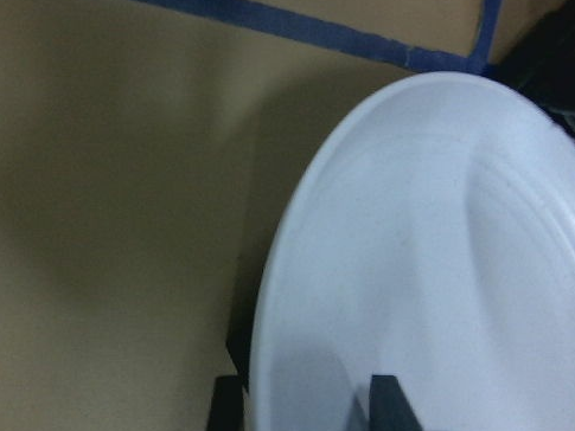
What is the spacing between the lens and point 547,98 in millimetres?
204

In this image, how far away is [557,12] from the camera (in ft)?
0.751

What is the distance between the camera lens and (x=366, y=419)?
7.04 inches

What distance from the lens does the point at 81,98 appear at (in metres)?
0.185

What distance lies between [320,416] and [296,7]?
0.141m

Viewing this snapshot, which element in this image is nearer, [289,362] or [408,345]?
[289,362]

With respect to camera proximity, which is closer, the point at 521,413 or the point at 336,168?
the point at 336,168

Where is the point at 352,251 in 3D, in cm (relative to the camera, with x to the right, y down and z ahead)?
(2.1, 1.2, 18.1)

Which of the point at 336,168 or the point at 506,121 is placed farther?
the point at 506,121

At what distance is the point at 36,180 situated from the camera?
0.185 meters

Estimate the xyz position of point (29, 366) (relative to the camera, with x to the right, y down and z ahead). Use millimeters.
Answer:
(-94, 55, 197)

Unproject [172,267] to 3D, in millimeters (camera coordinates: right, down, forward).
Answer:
(-43, 19, 206)

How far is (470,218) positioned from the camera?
202mm

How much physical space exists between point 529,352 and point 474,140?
0.279 ft

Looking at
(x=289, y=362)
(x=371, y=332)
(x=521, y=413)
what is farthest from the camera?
(x=521, y=413)

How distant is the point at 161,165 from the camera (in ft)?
0.647

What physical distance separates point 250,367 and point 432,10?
0.516 feet

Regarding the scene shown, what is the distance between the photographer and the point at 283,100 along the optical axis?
206 mm

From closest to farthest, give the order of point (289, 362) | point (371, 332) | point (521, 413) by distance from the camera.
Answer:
1. point (289, 362)
2. point (371, 332)
3. point (521, 413)

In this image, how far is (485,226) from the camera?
0.205m

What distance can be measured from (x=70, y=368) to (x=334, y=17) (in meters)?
0.164

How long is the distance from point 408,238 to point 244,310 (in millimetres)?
70

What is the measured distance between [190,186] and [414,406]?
111 mm
